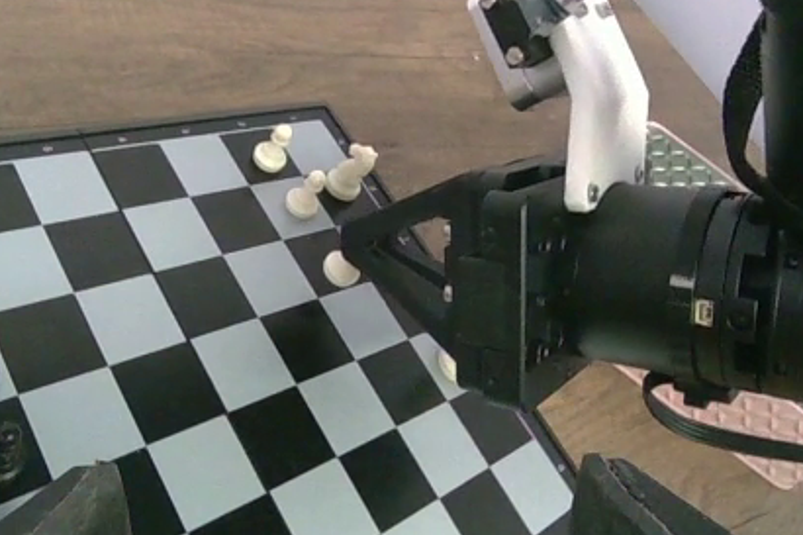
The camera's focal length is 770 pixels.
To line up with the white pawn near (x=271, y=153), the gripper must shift left.
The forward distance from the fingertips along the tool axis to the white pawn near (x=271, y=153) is 27 centimetres.
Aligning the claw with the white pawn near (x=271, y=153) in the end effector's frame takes 4 centimetres to the left and 5 centimetres down.
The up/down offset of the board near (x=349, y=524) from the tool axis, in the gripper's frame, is 14 centimetres down.
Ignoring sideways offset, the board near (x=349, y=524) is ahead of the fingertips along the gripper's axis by 13 centimetres.
